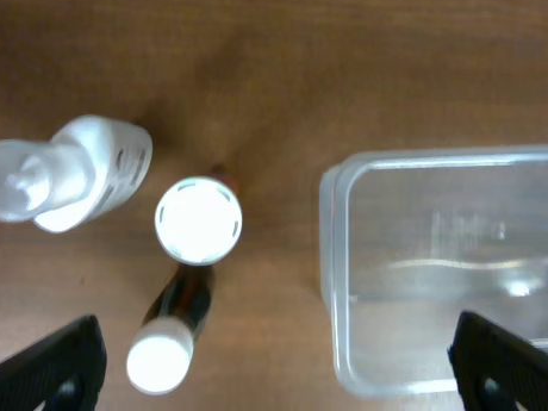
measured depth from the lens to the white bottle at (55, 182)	0.15 m
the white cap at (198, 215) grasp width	0.03 m
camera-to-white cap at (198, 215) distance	0.16 m
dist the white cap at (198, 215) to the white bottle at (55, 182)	0.06 m
